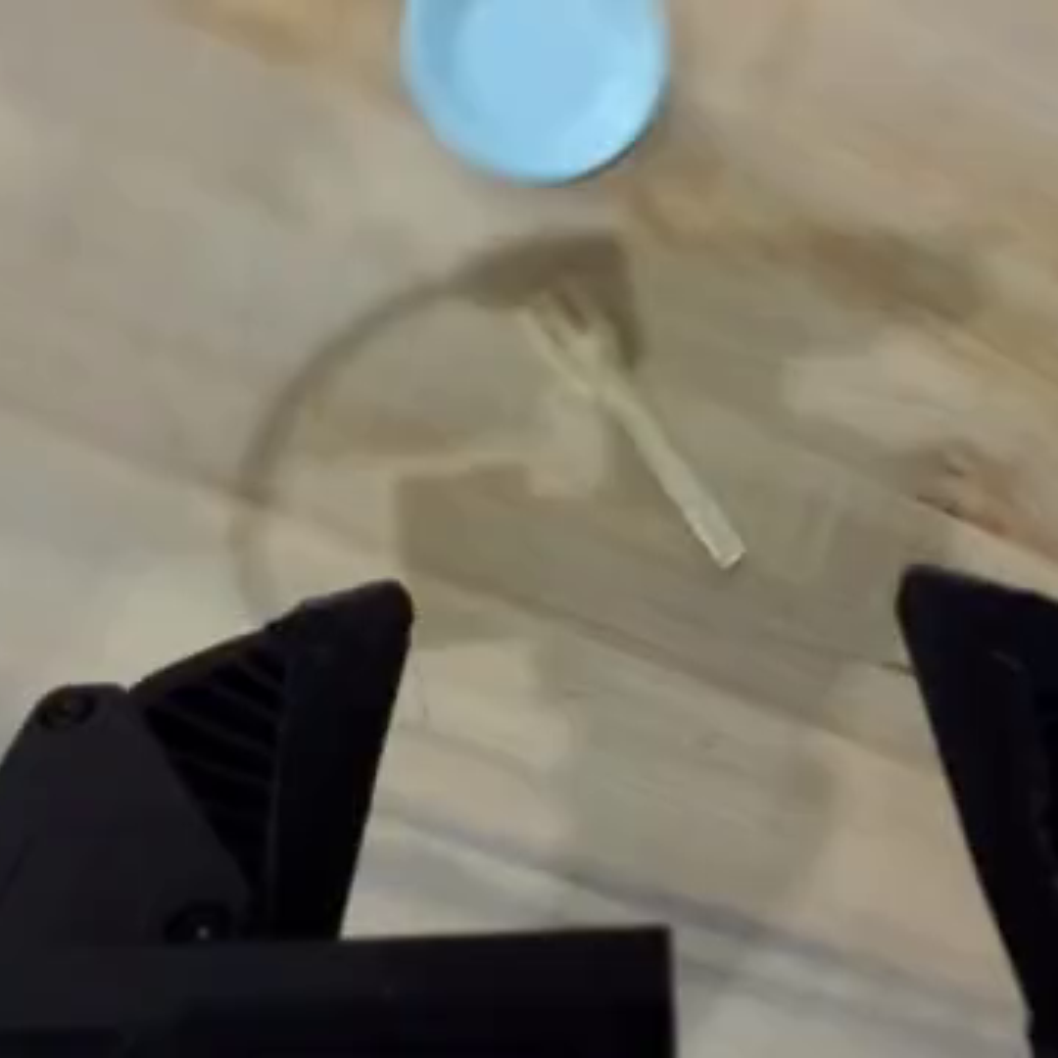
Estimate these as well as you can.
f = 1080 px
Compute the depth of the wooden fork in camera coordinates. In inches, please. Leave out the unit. 14.0
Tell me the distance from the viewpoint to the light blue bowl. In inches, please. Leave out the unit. 13.2
